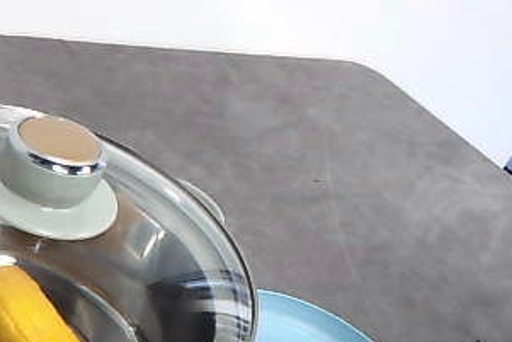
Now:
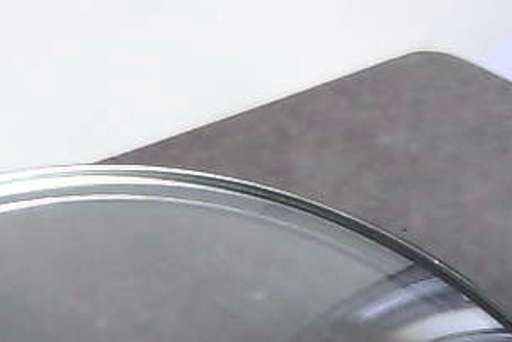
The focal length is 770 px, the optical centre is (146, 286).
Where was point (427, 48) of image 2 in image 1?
[362, 62]
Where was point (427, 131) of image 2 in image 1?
[349, 120]
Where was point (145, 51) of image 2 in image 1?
out of view
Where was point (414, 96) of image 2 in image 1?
[343, 91]
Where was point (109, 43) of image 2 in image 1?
out of view
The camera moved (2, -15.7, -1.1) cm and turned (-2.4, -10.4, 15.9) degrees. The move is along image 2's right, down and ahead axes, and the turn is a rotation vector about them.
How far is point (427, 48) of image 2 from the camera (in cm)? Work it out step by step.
In image 1: (362, 62)
Lens distortion: small
With the camera's turn undone = (362, 62) rotated by (2.4, 10.4, -15.9) degrees = (443, -64)
Shift in y = -64 - 48 = -112 px
Pixels from centre = -64 - 286 = -350 px
Depth = (focal length · move down - pixels from centre · move ahead) / shift = (770 · (-15.7) - (-350) · (-1.1)) / (-112) = (-12089 - 385) / (-112) = -12474 / (-112) = 111.4 cm
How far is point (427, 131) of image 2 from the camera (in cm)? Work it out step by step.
In image 1: (349, 120)
Lens distortion: small
With the camera's turn undone = (349, 120) rotated by (2.4, 10.4, -15.9) degrees = (446, 1)
Shift in y = 1 - 131 = -130 px
Pixels from centre = 1 - 286 = -285 px
Depth = (focal length · move down - pixels from centre · move ahead) / shift = (770 · (-15.7) - (-285) · (-1.1)) / (-130) = (-12089 - 313.5) / (-130) = -12402.5 / (-130) = 95.4 cm
